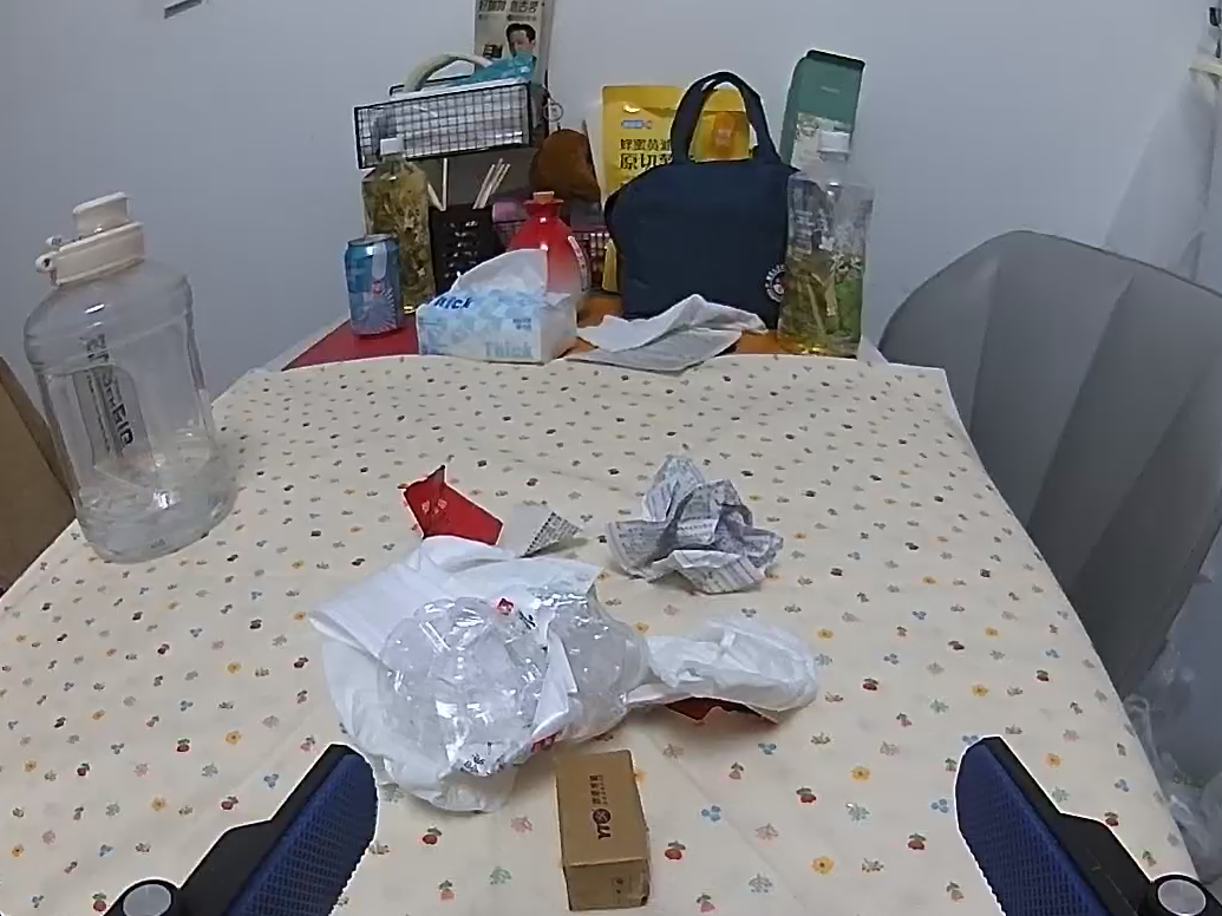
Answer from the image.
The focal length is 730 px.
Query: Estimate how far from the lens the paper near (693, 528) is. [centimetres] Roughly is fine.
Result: About 34 cm.
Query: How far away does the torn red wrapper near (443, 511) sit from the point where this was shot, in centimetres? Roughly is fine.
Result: About 41 cm.
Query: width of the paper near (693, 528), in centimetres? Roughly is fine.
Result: About 5 cm.
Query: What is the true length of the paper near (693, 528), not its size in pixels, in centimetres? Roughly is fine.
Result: About 7 cm.
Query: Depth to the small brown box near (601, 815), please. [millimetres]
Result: About 217 mm.
